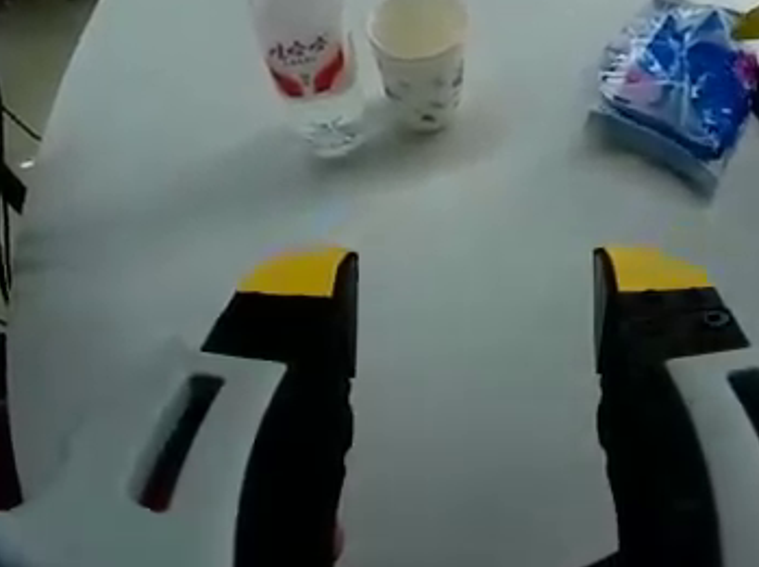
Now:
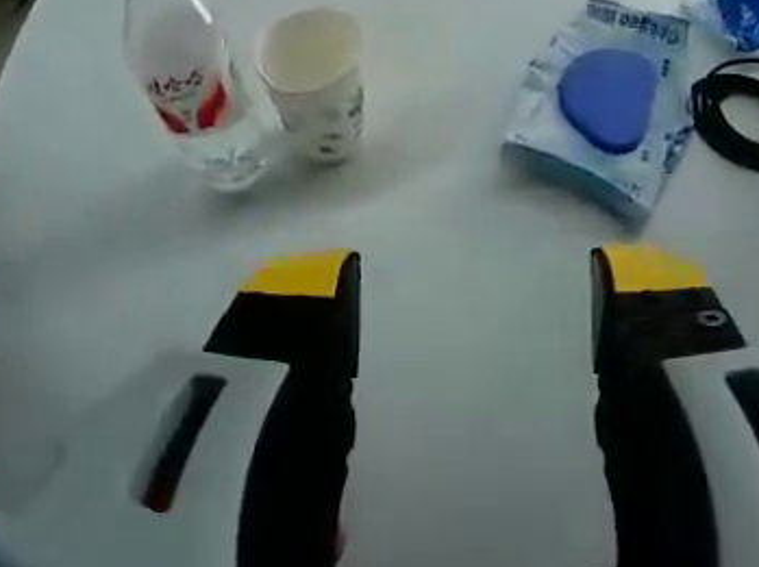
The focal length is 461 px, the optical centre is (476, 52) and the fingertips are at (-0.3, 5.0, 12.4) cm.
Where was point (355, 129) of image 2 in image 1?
[454, 100]
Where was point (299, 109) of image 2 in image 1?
[407, 78]
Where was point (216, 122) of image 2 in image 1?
[331, 87]
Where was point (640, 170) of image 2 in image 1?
[708, 143]
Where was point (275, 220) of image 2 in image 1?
[373, 183]
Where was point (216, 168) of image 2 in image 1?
[320, 133]
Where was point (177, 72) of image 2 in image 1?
[302, 37]
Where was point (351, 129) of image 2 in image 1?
[451, 99]
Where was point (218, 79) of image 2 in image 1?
[339, 45]
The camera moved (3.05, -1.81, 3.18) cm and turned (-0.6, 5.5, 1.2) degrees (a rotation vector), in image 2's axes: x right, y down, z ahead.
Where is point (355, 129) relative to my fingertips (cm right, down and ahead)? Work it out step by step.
In image 1: (454, 100)
Lens distortion: too large to triangulate
Depth by eye ≈ 27.7 cm
Right of the camera ≈ -7.5 cm
Down from the camera ≈ 4.8 cm
From the fingertips = (right, down, depth) - fingertips = (-7.5, 4.8, 27.7) - (-0.3, 5.0, 12.4) = (-7.2, -0.2, 15.3) cm
Between the fingers? no
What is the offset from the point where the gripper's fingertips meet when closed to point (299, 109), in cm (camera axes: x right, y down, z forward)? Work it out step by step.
In image 1: (407, 78)
Lens distortion: too large to triangulate
Depth by eye ≈ 23.8 cm
Right of the camera ≈ -9.7 cm
Down from the camera ≈ 3.2 cm
From the fingertips = (right, down, depth) - fingertips = (-9.7, 3.2, 23.8) - (-0.3, 5.0, 12.4) = (-9.4, -1.8, 11.4) cm
Between the fingers? no
